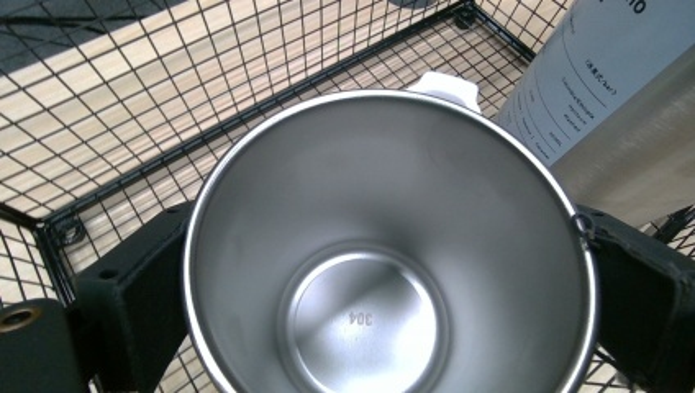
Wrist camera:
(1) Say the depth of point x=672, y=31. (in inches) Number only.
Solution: 3.5
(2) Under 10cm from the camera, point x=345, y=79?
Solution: no
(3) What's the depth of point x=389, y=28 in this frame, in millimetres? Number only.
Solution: 246
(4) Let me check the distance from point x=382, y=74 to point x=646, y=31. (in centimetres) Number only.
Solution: 16.3
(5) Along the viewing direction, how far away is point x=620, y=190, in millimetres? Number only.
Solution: 128
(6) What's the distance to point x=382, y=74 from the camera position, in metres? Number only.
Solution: 0.242
